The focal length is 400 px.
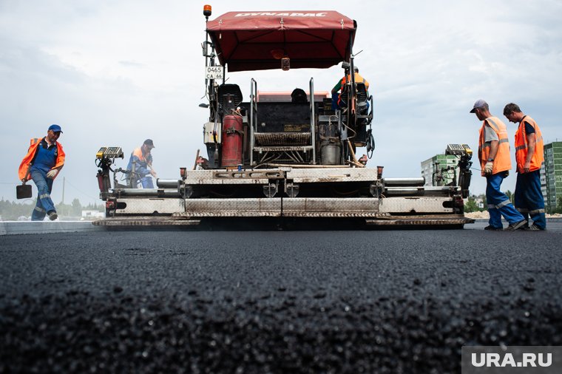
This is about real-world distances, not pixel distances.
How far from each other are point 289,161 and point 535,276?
3849 millimetres

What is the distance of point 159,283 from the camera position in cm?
108

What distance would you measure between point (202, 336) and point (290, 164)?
163 inches

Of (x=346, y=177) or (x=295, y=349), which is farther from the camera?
(x=346, y=177)

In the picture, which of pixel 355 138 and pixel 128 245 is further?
pixel 355 138

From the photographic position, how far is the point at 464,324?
760 millimetres

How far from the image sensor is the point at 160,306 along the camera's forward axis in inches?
33.3

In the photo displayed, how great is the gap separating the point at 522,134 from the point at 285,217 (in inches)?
107

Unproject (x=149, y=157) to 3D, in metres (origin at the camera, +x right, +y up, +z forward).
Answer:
(-2.87, 0.64, 8.78)

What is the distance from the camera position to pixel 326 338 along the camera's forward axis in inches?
28.1

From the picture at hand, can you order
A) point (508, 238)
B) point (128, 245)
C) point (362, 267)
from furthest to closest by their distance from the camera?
1. point (508, 238)
2. point (128, 245)
3. point (362, 267)

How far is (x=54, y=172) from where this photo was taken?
591 cm

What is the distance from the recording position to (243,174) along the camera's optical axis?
4.33 meters

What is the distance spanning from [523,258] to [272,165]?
317 centimetres

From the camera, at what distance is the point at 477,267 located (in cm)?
139

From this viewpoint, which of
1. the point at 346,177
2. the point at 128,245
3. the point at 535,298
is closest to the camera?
the point at 535,298

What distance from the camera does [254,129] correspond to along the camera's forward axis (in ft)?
16.4

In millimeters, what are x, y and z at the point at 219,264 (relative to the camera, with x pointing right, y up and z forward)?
(-227, -287, 1475)

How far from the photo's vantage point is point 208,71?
479 cm

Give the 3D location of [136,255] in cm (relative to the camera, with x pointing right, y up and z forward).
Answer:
(-67, -32, 185)

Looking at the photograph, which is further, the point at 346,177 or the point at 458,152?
the point at 458,152

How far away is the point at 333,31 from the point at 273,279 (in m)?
4.25

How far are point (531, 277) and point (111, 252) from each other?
176 centimetres
